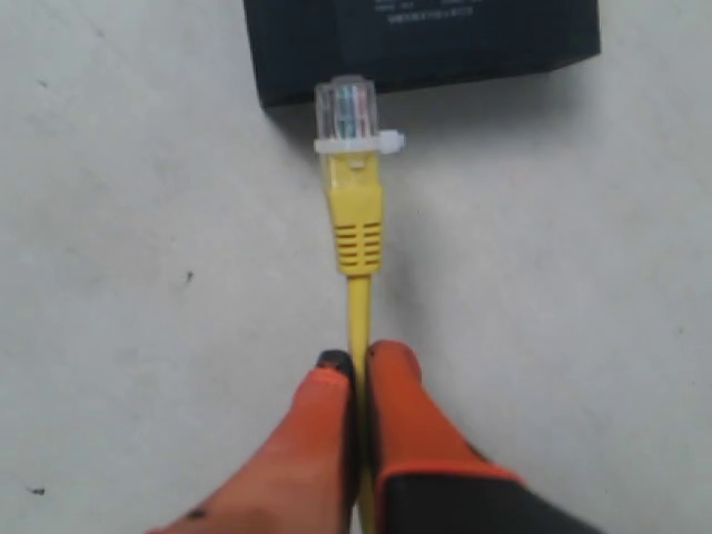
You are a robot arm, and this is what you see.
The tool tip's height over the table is 0.035 m.
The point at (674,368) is 0.000 m above the table.
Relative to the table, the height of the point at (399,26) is 0.025 m.
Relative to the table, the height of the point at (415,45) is 0.025 m.
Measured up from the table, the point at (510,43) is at 0.024 m.
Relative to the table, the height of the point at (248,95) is 0.000 m.
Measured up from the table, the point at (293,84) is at 0.025 m.
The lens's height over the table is 0.149 m.
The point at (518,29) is 0.025 m above the table.
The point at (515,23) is 0.025 m above the table.
